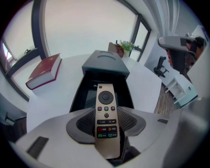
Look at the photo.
Is the dark teal box at (x=105, y=63) nearer the camera than the gold-grey remote control at (x=106, y=112), or is it the reverse?

The gold-grey remote control, it seems.

What's the depth of the surface at (x=136, y=42) in this frame? [cm]

Its depth is about 102.8 cm.

How long would a straight line from the gold-grey remote control at (x=106, y=112) to the dark teal box at (x=105, y=63) be? [cm]

My estimate is 14.1 cm.

how far away is the surface at (x=85, y=44) from the camera in this shot
[cm]

Roughly 57.2 cm.

please estimate depth for the surface at (x=76, y=50)
[cm]

57.2 cm or so.

How far from the camera would you say the surface at (x=142, y=79) is? [cm]

Roughly 25.8 cm from the viewpoint.

Find the real distance, not the image one, between the surface at (x=101, y=105) and the surface at (x=85, y=44). [cm]

I'd say 82.6 cm.

